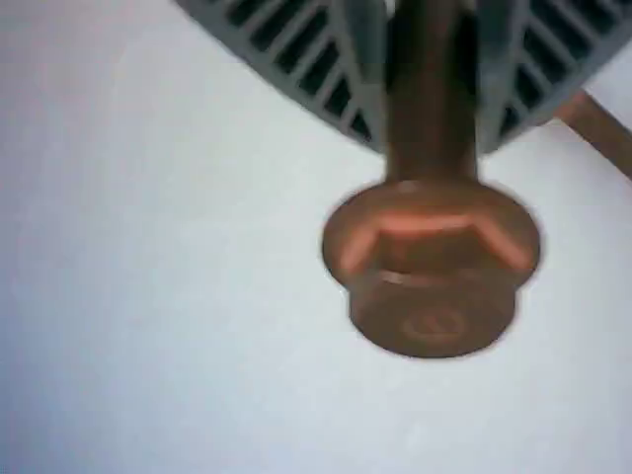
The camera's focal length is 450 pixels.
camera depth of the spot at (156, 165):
10in
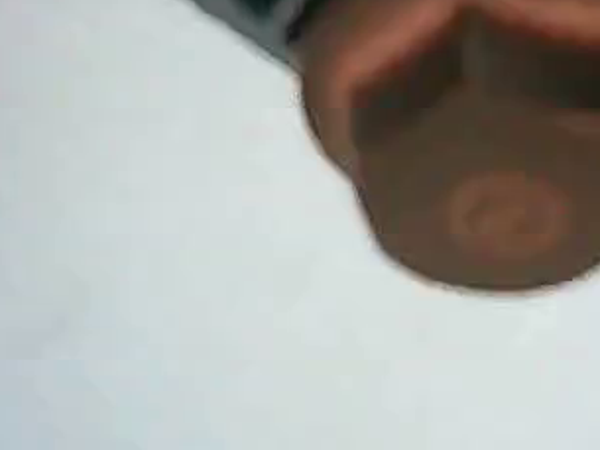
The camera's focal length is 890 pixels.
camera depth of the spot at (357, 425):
7in
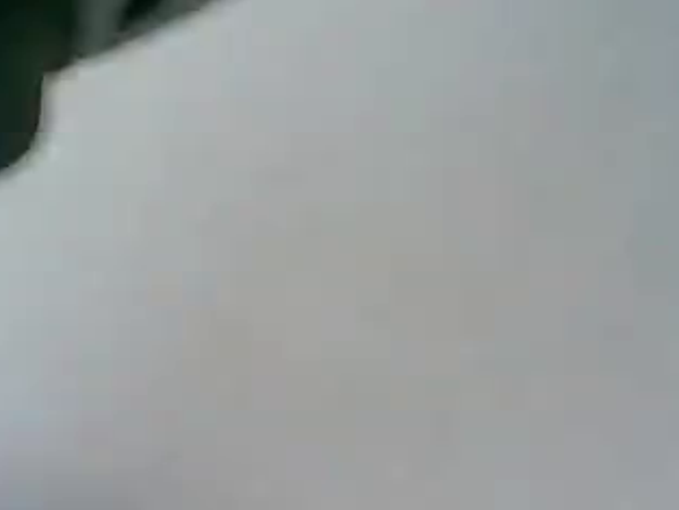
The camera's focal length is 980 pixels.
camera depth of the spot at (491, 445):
10in
